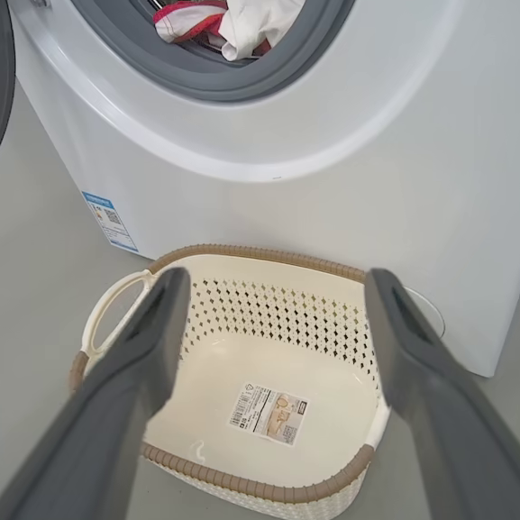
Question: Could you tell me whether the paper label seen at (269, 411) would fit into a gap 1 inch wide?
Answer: No

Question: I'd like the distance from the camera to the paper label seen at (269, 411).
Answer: 52.3 centimeters, roughly.

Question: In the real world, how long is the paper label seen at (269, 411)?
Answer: My estimate is 8.3 centimeters.

